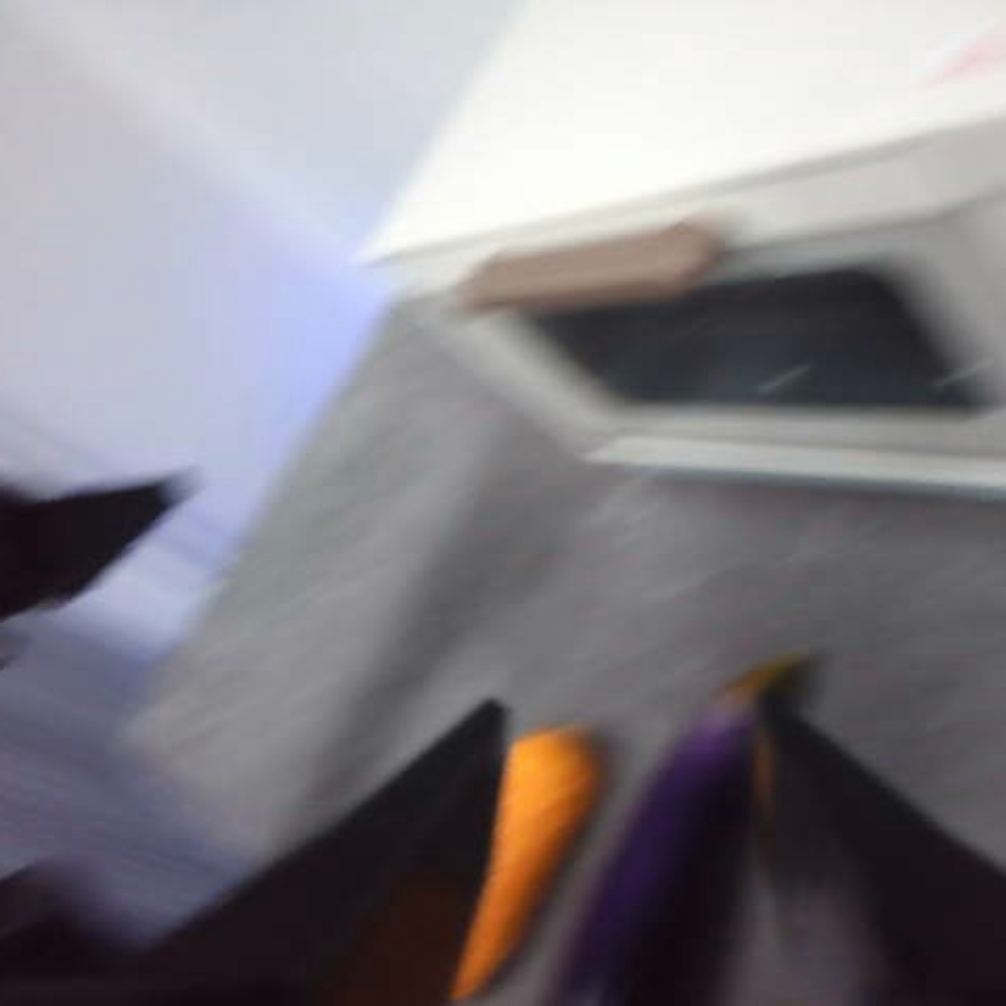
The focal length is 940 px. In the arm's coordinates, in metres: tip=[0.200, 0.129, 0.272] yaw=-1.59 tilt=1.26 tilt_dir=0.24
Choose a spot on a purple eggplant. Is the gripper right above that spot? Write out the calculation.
Purple eggplant: pixel (646, 944)
Going straight down, the gripper lands: right of the image
Error right in the image ≈ -0.156 m
Error up in the image ≈ 0.073 m
Image right, in the arm's axes = (cos(yaw), sin(yaw)) = (cos(-1.59), sin(-1.59)) = (-0.019, -1.000)
Image up, in the arm's axes = (-sin(yaw), cos(yaw)) = (1.000, -0.019)
Move = error right × image right + error up × image up = -0.156 × (-0.019, -1.000) + 0.073 × (1.000, -0.019) = (0.076, 0.155) m
New position = tip + move = (0.200, 0.129) + (0.076, 0.155) = (0.276, 0.284) m
Length of the move = √(0.076² + 0.155²) = 0.173 m
Lined up (within 0.02 m)? 0.173 ≥ 0.02, so no
